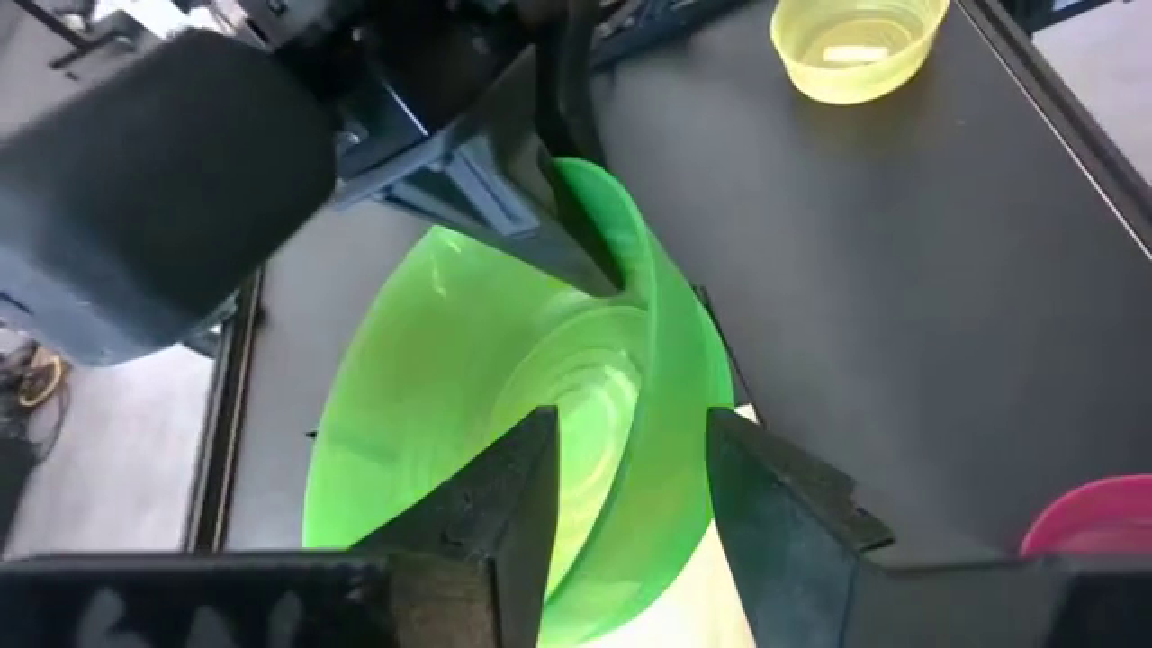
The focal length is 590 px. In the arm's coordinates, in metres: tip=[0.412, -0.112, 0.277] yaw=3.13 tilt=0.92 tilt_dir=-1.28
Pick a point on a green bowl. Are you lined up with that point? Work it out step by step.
Green bowl: at (486, 342)
Where the gripper would land if it went straight down: (781, 584)
Error right in the picture ≈ -0.054 m
Error up in the picture ≈ 0.046 m
Picture right, in the arm's axes = (cos(yaw), sin(yaw)) = (cos(3.13), sin(3.13)) = (-1.000, 0.012)
Picture up, in the arm's axes = (-sin(yaw), cos(yaw)) = (-0.012, -1.000)
Move = error right · picture right + error up · picture up = -0.054 · (-1.000, 0.012) + 0.046 · (-0.012, -1.000) = (0.053, -0.047) m
Target = tip + move = (0.412, -0.112) + (0.053, -0.047) = (0.465, -0.159) m
Distance to move = √(0.053² + (-0.047)²) = 0.071 m
Lined up (within 0.02 m)? 0.071 ≥ 0.02, so no
